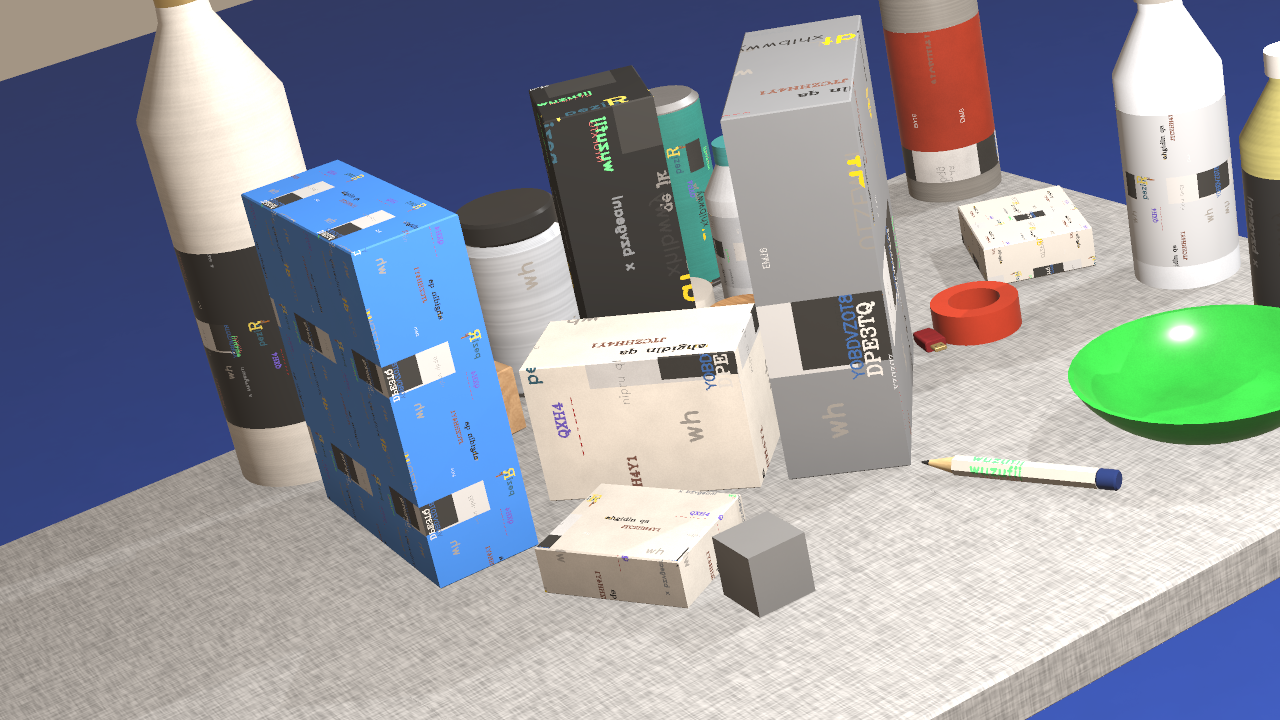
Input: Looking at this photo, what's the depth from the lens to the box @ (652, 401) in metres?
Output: I'd estimate 1.20 metres.
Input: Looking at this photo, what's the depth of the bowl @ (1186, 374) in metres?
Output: I'd estimate 1.22 metres.
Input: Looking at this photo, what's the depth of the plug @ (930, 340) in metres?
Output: I'd estimate 1.32 metres.
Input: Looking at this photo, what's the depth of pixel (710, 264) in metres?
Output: I'd estimate 1.48 metres.
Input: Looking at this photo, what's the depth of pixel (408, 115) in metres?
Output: I'd estimate 4.53 metres.
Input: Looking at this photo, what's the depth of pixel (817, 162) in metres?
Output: I'd estimate 1.13 metres.
